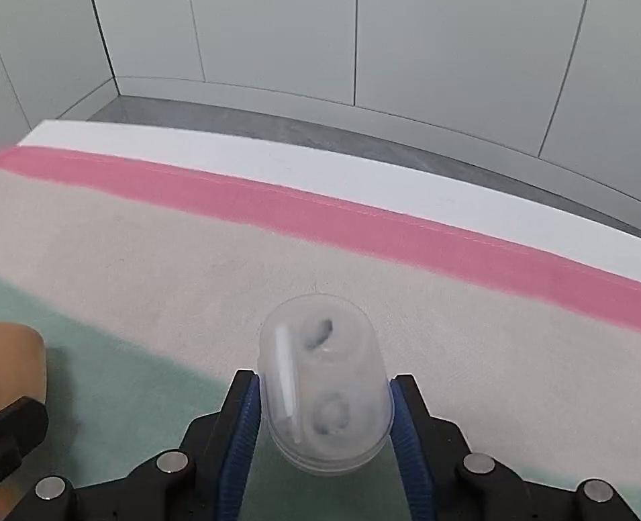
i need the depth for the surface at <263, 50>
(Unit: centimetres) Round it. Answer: I'd say 98 centimetres.
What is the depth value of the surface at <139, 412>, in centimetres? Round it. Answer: The camera is 15 centimetres from the surface at <139, 412>.
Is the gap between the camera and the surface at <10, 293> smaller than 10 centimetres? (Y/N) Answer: N
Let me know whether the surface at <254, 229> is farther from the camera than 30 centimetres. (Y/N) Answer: N
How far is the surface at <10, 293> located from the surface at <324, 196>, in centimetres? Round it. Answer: It's about 19 centimetres.
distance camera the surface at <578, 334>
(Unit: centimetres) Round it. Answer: Its depth is about 17 centimetres.
